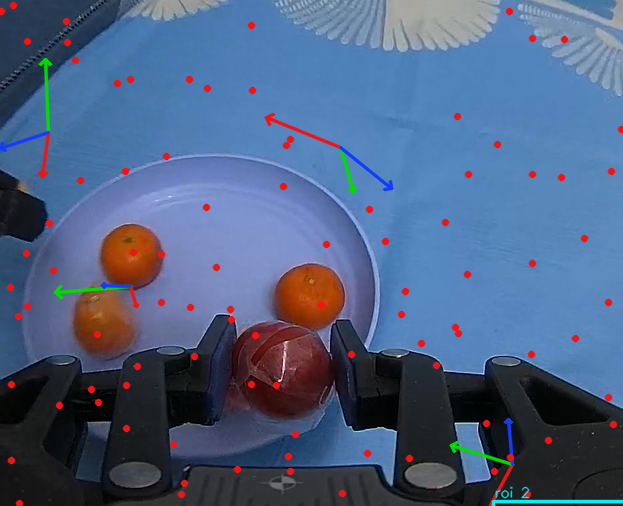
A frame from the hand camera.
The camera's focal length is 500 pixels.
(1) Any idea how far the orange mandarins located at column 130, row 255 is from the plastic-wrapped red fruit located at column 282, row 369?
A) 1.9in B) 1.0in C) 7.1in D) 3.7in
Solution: C)
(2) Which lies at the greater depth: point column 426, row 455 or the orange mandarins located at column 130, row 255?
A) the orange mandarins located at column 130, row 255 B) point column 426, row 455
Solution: A)
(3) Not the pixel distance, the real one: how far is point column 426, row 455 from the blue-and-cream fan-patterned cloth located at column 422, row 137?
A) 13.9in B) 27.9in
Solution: A)
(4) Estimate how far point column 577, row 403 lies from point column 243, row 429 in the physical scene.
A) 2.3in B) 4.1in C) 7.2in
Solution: C)
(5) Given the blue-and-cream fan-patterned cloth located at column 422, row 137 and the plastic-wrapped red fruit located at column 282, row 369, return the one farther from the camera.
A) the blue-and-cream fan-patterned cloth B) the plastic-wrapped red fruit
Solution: A)
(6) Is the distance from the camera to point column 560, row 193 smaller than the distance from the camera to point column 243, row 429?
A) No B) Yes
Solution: A)
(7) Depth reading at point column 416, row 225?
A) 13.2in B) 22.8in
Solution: A)
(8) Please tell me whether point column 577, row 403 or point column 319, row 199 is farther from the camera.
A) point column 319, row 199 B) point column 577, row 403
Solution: A)
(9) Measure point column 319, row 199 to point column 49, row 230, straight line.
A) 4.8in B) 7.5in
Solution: B)
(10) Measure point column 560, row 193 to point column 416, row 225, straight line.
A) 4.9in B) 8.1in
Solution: A)
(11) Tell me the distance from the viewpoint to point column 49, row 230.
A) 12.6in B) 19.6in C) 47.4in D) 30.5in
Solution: A)
